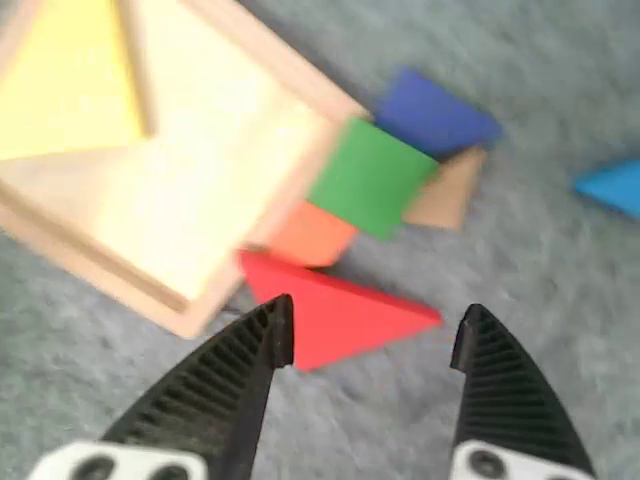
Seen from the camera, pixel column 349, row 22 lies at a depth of seventeen centimetres.
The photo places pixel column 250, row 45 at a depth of seventeen centimetres.
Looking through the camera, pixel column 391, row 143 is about seventeen centimetres away.
